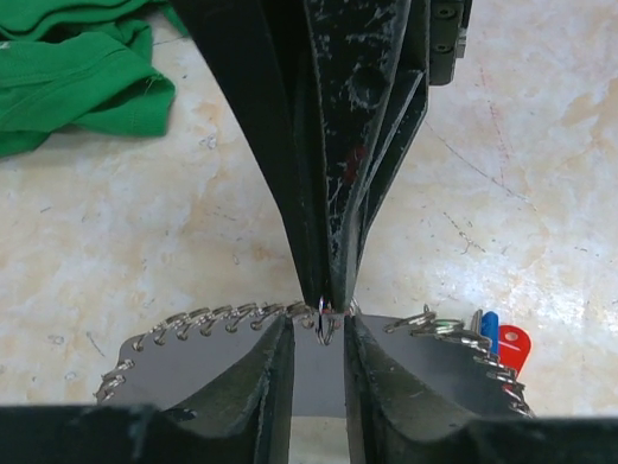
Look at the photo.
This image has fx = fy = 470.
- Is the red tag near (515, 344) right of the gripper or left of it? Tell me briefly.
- right
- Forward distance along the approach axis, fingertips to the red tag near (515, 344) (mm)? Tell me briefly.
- That'd be 40 mm.
